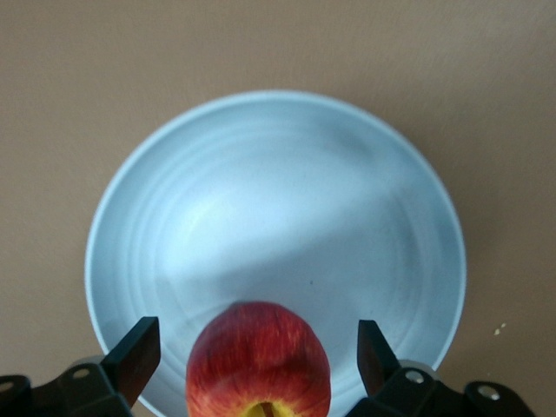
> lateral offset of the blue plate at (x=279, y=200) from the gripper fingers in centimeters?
0.9 right
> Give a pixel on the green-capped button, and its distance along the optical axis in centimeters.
Green-capped button not found.
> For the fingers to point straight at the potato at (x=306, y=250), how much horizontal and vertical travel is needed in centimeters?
Not in the image.
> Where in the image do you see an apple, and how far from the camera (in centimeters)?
(x=258, y=356), 14.8 centimetres
